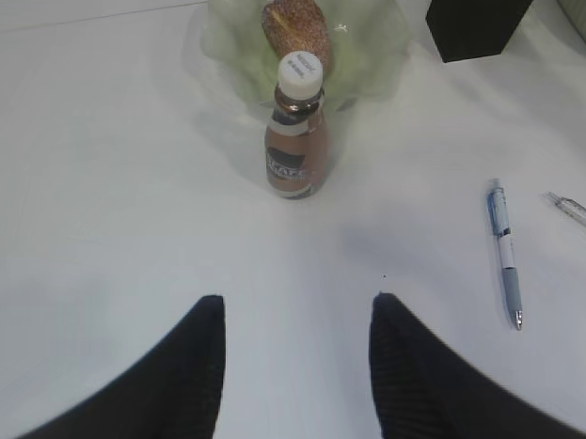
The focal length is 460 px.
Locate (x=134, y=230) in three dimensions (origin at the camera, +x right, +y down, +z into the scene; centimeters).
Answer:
(-15.4, 1.1, 44.8)

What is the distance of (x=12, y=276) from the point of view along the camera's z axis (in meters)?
0.43

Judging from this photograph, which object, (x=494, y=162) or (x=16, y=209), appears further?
(x=494, y=162)

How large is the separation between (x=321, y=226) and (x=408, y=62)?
0.23 metres

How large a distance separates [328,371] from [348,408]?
0.106 feet

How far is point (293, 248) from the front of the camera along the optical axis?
0.44 meters

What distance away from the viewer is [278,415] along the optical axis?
0.39m

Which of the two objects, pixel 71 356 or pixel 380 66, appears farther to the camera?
pixel 380 66

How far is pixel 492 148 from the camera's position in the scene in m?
0.49

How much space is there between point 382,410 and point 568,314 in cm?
39.1

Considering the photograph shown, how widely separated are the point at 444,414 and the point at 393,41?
1.578 feet

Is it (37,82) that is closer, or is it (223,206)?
(223,206)

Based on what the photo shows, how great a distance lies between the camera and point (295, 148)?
0.38m

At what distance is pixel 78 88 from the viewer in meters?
0.51

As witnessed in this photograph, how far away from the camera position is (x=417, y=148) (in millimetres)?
491

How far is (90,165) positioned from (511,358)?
0.44 metres

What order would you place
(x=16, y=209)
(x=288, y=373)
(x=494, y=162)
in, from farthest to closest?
1. (x=494, y=162)
2. (x=16, y=209)
3. (x=288, y=373)

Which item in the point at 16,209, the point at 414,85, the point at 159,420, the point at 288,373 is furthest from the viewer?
the point at 414,85

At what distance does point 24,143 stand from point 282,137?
0.29m

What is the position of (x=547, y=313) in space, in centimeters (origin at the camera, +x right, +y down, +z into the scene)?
(23.0, 8.5, 42.6)

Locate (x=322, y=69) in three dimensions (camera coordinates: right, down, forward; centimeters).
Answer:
(2.1, -10.6, 32.4)

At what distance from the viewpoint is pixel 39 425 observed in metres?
0.38

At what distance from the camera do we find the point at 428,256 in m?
0.44
